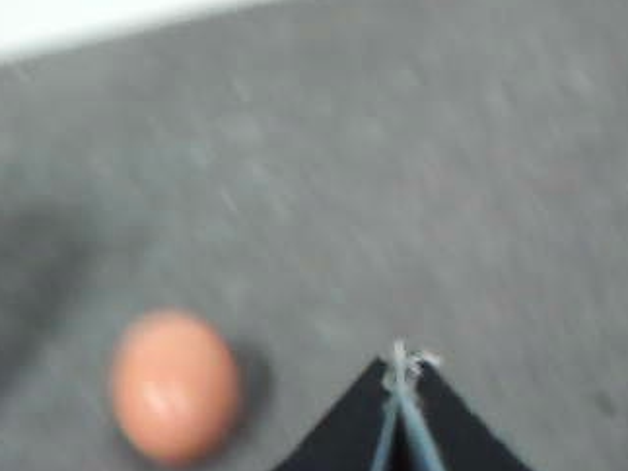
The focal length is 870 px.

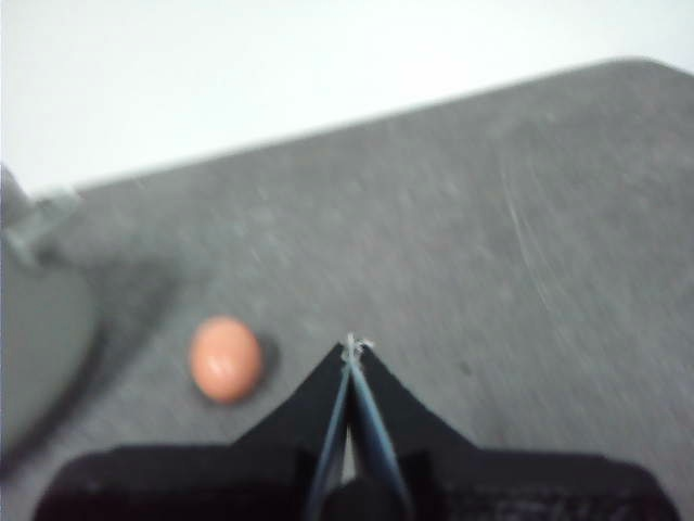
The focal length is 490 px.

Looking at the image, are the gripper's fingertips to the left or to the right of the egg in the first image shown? right
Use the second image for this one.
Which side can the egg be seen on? left
